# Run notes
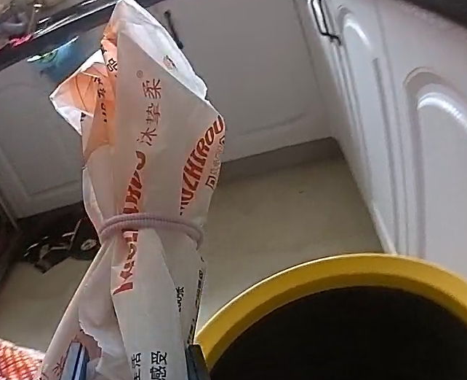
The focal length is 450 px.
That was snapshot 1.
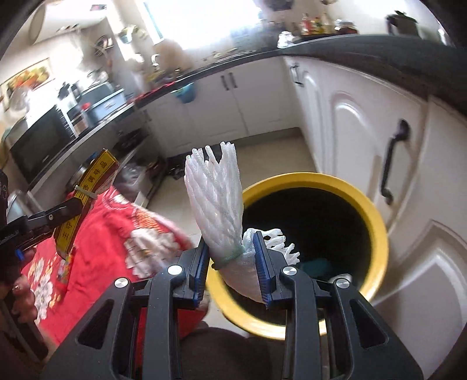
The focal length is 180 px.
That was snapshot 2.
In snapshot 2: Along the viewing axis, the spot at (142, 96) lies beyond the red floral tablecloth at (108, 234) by 96.0 cm.
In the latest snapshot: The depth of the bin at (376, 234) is 17.6 cm.
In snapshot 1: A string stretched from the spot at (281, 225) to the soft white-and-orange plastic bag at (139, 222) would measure 120.7 cm.
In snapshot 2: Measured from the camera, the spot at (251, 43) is 123.0 cm away.
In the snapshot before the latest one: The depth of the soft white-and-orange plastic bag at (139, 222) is 13.1 cm.
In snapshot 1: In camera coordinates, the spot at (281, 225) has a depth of 132.2 cm.
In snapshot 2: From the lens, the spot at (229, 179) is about 12.1 cm away.
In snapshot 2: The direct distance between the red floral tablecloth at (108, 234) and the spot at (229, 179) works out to 31.8 cm.
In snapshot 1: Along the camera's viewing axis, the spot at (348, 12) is 70.2 cm out.
